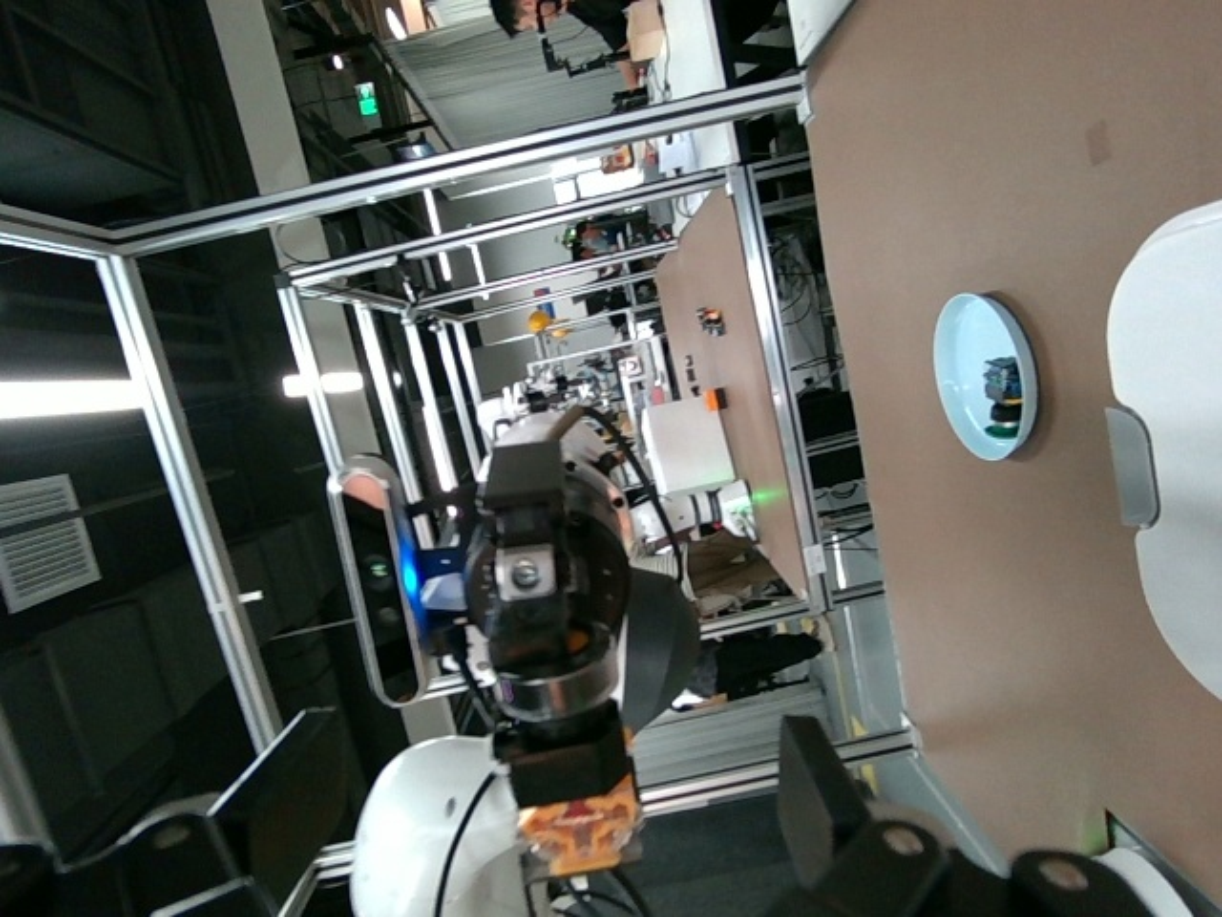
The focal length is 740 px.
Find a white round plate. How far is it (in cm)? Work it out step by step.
Position in the image: (978, 333)
Opposite edges: (974, 294), (998, 459)
Size in pixels = √((998 - 974)² + (459 - 294)²) = 167 px
Real size ≈ 17.8 cm
Distance = focal length · real size / size in pixels = 740 · 17.8 / 167 = 78.9 cm
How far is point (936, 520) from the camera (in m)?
1.030
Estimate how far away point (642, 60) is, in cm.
257.8
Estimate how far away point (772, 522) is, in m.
2.304
